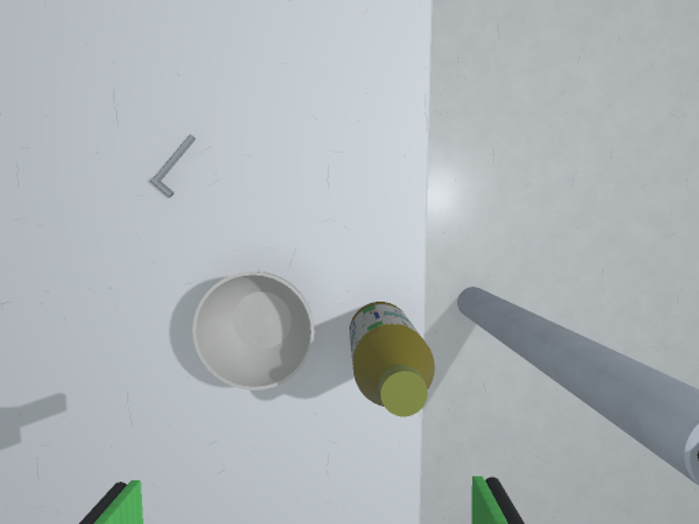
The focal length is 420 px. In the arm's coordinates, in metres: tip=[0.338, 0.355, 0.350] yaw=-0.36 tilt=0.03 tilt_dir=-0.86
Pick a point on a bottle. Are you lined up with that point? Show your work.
Bottle: pixel (391, 359)
Spot straight below the gripper: (330, 285)
Error right in the image ~ 0.043 m
Error up in the image ~ -0.032 m
Image right, in the arm's axes = (cos(yaw), sin(yaw)) = (cos(-0.36), sin(-0.36)) = (0.936, -0.352)
Image up, in the arm's axes = (-sin(yaw), cos(yaw)) = (0.352, 0.936)
Move = error right * image right + error up * image up = 0.043 * (0.936, -0.352) + (-0.032) * (0.352, 0.936) = (0.029, -0.045) m
New position = tip + move = (0.338, 0.355) + (0.029, -0.045) = (0.367, 0.310) m
Distance to move = sqrt(0.029**2 + (-0.045)**2) = 0.054 m
Lined up (within 0.02 m)? 0.054 >= 0.02, so no
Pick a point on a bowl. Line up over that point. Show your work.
Bowl: pixel (253, 330)
Spot straight below the gripper: (330, 285)
Error right in the image ~ -0.076 m
Error up in the image ~ -0.042 m
Image right, in the arm's axes = (cos(yaw), sin(yaw)) = (cos(-0.36), sin(-0.36)) = (0.936, -0.352)
Image up, in the arm's axes = (-sin(yaw), cos(yaw)) = (0.352, 0.936)
Move = error right * image right + error up * image up = -0.076 * (0.936, -0.352) + (-0.042) * (0.352, 0.936) = (-0.086, -0.013) m
New position = tip + move = (0.338, 0.355) + (-0.086, -0.013) = (0.252, 0.342) m
Distance to move = sqrt((-0.086)**2 + (-0.013)**2) = 0.087 m
Lined up before the move (within 0.02 m)? 0.087 >= 0.02, so no
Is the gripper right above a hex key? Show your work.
Hex key: pixel (169, 165)
Spot straight below the gripper: (330, 285)
Error right in the image ~ -0.147 m
Error up in the image ~ 0.117 m
Image right, in the arm's axes = (cos(yaw), sin(yaw)) = (cos(-0.36), sin(-0.36)) = (0.936, -0.352)
Image up, in the arm's axes = (-sin(yaw), cos(yaw)) = (0.352, 0.936)
Move = error right * image right + error up * image up = -0.147 * (0.936, -0.352) + 0.117 * (0.352, 0.936) = (-0.096, 0.161) m
New position = tip + move = (0.338, 0.355) + (-0.096, 0.161) = (0.242, 0.516) m
Distance to move = sqrt((-0.096)**2 + 0.161**2) = 0.187 m
Lined up (within 0.02 m)? 0.187 >= 0.02, so no
